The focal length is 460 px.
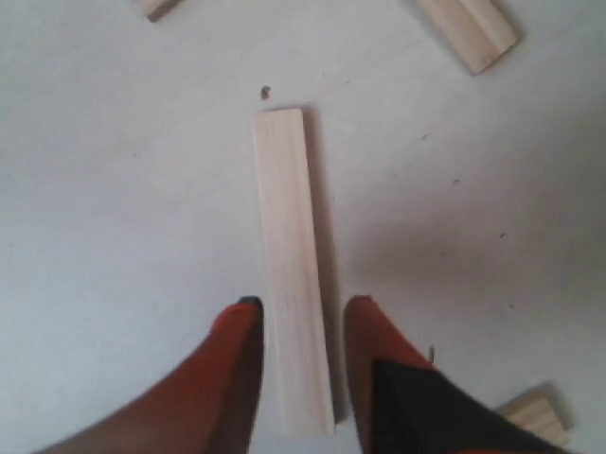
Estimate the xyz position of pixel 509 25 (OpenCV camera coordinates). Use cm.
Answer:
(7.1, -6.2, 16.1)

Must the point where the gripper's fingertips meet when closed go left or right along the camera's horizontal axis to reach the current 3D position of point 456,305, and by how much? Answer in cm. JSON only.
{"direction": "right", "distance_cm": 5.1}

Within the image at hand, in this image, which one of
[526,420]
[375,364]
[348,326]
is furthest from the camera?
[526,420]

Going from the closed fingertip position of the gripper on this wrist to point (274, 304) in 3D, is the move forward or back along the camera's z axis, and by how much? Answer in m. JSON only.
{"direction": "forward", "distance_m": 0.041}

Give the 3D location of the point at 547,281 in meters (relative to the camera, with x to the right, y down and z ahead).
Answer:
(0.083, 0.025, 0.158)

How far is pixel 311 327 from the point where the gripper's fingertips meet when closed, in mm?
42

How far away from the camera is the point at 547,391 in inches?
6.17

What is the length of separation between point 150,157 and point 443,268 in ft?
0.35

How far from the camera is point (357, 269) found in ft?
0.53

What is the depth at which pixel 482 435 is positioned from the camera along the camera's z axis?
0.06 metres

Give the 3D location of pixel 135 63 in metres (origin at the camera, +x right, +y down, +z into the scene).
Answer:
(-0.057, -0.049, 0.162)

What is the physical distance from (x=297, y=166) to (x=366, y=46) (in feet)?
0.16

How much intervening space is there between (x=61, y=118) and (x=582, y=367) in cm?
19.6

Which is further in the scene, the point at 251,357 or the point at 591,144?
the point at 591,144

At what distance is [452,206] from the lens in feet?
0.52

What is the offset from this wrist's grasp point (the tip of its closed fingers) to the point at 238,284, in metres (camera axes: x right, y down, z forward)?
(-0.023, -0.005, 0.041)

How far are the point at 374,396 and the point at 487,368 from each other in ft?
0.29

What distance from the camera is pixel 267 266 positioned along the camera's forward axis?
16.0 cm

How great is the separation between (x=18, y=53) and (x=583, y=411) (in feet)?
0.75

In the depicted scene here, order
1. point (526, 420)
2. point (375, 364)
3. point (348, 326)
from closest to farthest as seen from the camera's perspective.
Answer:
point (375, 364) → point (348, 326) → point (526, 420)

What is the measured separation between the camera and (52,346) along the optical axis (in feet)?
0.53

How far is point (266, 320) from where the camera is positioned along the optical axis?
0.530ft

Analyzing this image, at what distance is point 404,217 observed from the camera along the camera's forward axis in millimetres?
160

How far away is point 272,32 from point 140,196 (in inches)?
2.85

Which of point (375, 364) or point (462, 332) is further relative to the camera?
point (462, 332)

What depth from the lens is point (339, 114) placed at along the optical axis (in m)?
0.16
